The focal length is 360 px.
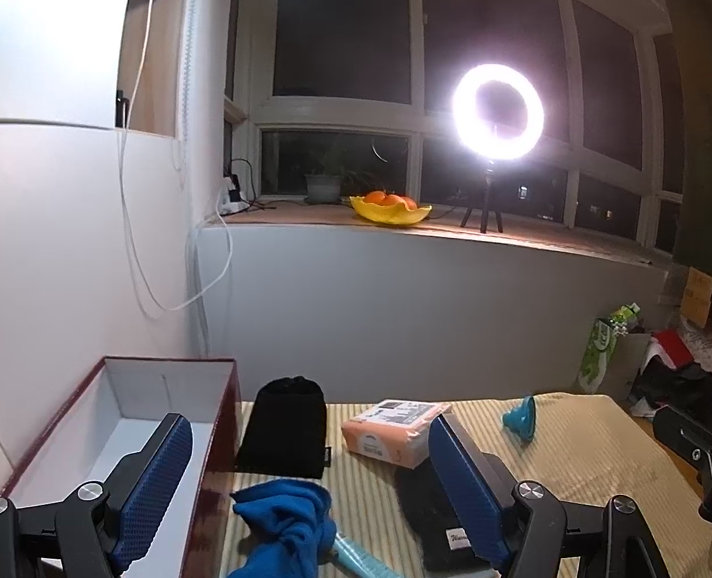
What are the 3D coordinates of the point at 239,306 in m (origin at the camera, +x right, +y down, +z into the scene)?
(-0.271, 0.040, 0.810)

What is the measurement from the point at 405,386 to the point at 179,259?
64.2 cm

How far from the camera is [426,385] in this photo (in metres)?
0.935

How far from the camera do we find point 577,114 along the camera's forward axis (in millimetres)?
1487

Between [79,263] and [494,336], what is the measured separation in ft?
3.026

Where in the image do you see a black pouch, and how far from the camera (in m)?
(285, 429), 0.412 m

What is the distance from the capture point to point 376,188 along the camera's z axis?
1.440 metres

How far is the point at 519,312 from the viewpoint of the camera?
903 millimetres

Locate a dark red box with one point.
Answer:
(223, 458)

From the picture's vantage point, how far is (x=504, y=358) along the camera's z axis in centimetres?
94.3

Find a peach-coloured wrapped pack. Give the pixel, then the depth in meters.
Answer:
[390,429], 0.360 meters

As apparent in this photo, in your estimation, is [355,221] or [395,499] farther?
[355,221]

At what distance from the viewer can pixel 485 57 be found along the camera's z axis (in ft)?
4.500

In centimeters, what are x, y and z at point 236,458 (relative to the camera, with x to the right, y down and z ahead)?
(-13.5, 19.5, 36.5)

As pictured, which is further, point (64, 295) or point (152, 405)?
point (152, 405)

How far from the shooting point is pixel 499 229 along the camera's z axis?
0.975 metres

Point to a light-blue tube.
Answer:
(370, 560)

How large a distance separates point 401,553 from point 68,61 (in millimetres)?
621

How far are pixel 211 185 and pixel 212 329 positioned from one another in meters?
0.377

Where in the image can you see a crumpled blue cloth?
(270, 563)

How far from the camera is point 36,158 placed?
229 mm
